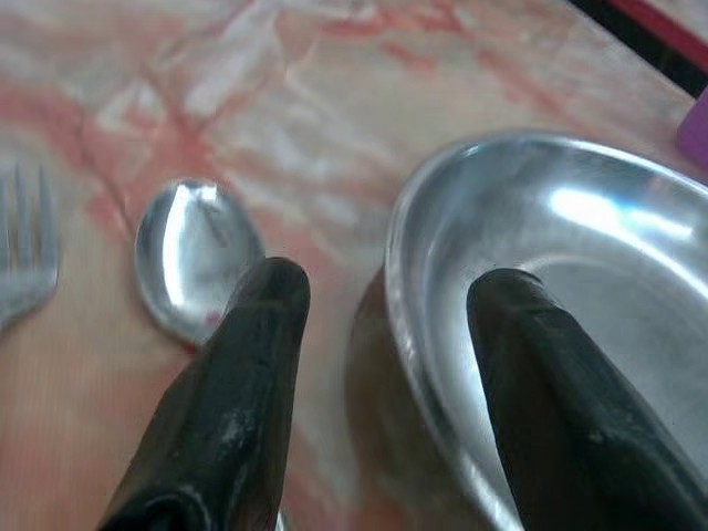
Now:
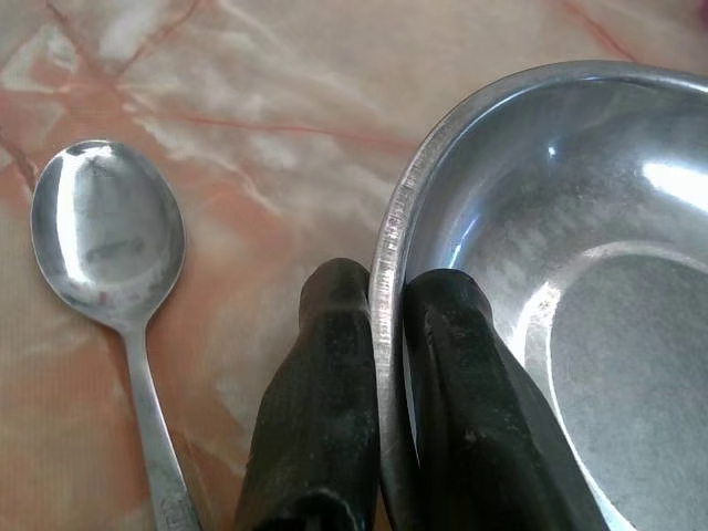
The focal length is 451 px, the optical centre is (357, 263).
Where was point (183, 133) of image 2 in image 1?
[258, 184]
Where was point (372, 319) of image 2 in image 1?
moved
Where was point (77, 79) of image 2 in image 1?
[165, 128]
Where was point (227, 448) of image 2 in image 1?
[302, 470]
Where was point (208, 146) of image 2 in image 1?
[280, 198]
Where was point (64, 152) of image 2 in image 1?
[172, 187]
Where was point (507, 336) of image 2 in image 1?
hidden
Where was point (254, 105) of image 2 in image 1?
[321, 168]
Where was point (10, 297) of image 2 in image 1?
[101, 310]
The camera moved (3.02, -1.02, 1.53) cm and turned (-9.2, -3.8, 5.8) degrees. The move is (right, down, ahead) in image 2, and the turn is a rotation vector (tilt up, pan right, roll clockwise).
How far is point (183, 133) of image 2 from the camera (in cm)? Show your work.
Same point in image 1: (258, 184)
Lens distortion: small
Corrected for the turn = (258, 184) rotated by (9.2, 3.8, -5.8) degrees = (274, 118)
Shift in x = 274 − 183 = 91 px
Pixels from centre = 274 − 357 = -83 px
Depth = (focal length × move right − pixels from centre × move ahead) ÷ shift = (451 × 3.02 − (-83) × 1.53) ÷ 91 = (1362.02 − (-126.99)) ÷ 91 = 1489.01 ÷ 91 = 16.4 cm
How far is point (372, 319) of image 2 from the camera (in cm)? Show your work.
Same point in image 1: it moved, so can't triangulate
Depth ≈ 8.2 cm
